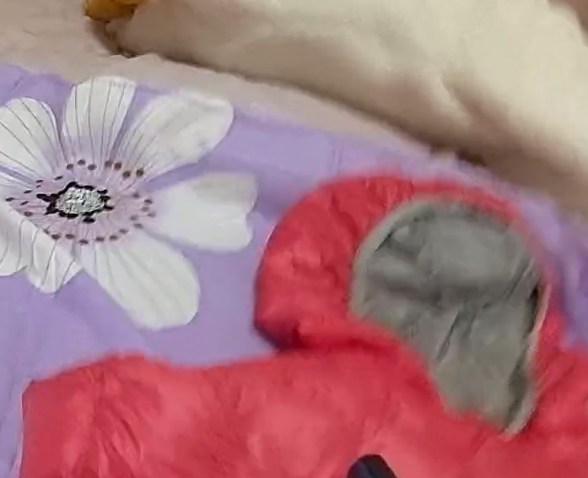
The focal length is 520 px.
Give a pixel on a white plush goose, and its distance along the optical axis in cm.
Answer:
(383, 34), 39.4 cm

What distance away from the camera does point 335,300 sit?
0.929ft

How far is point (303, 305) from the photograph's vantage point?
0.903 ft

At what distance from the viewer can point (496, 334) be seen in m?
0.30

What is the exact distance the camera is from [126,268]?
0.929ft

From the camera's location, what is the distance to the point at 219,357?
25.0cm

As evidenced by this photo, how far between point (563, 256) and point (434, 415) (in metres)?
0.24

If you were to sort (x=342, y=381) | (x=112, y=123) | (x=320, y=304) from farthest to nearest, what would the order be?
(x=112, y=123)
(x=320, y=304)
(x=342, y=381)

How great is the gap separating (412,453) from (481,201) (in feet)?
0.68

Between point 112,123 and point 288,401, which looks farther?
point 112,123

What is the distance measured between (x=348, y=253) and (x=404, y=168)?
0.350ft

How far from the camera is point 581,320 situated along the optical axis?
385mm

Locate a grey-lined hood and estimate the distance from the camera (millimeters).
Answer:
[450, 304], 302 millimeters

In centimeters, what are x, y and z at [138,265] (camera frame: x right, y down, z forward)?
(-8.9, 1.5, 28.9)

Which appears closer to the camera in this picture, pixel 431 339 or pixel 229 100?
pixel 431 339

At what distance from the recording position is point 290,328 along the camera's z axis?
0.26 metres

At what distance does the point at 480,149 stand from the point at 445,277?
0.17 meters

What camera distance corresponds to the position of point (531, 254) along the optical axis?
0.33 meters

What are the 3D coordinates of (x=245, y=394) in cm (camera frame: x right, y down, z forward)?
(-1.7, 5.8, 18.8)
